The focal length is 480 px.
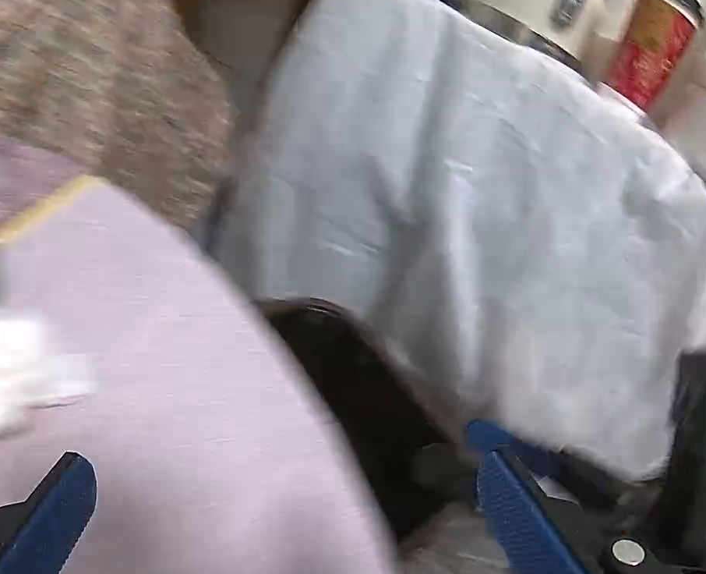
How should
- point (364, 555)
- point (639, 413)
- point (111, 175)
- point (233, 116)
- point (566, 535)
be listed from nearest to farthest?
1. point (566, 535)
2. point (364, 555)
3. point (639, 413)
4. point (111, 175)
5. point (233, 116)

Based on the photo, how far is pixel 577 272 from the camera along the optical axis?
0.466m

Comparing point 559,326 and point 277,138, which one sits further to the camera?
point 277,138

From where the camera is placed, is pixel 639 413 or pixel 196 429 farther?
pixel 639 413

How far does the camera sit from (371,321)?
0.666 metres

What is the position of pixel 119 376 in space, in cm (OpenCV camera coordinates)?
(-11.1, 4.2, 20.7)

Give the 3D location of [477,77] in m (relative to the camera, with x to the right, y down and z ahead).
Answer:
(0.151, -0.245, 0.513)

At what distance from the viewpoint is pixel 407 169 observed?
0.582 meters

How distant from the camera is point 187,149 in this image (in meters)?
0.857

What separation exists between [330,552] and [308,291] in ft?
1.694

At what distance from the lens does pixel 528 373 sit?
489 millimetres

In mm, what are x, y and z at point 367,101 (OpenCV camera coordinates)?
(24, -240, 590)

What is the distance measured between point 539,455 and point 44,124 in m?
0.763

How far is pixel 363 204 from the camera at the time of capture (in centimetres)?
62.4

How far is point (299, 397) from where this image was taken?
248 mm

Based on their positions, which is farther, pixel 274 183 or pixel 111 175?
pixel 111 175

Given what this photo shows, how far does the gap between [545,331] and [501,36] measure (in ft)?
1.147

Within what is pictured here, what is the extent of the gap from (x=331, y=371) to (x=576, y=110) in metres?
0.426

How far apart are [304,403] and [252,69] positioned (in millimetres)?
958

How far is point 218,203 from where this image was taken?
0.989 metres

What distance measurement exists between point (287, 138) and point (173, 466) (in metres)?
0.556

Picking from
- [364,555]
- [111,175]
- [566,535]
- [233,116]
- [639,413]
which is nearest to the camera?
[566,535]

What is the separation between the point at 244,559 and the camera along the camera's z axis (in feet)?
0.550
